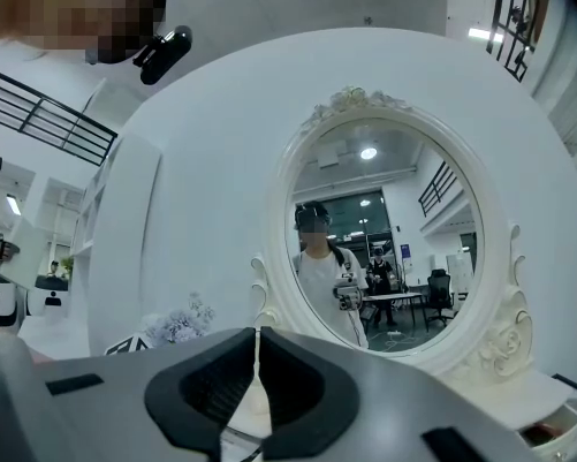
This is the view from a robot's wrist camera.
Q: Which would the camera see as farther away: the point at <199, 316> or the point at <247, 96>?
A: The point at <247, 96>
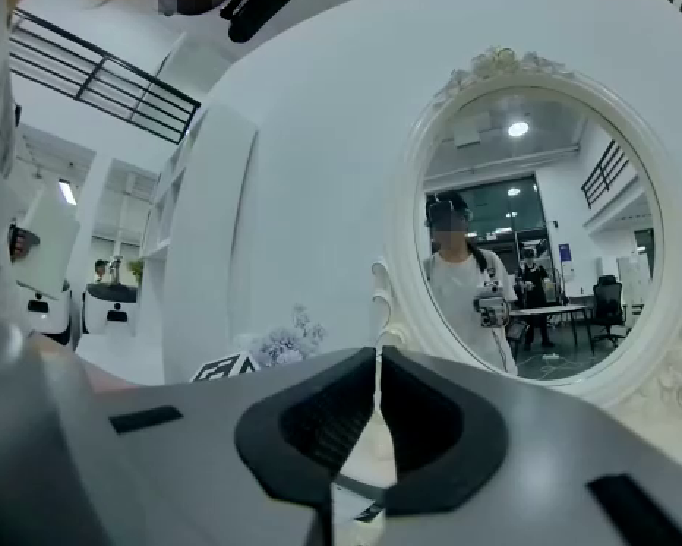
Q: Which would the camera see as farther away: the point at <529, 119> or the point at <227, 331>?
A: The point at <227, 331>
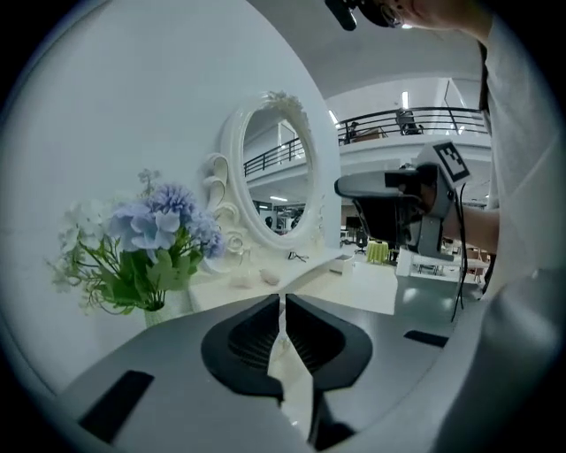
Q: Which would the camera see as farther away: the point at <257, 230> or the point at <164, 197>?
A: The point at <257, 230>
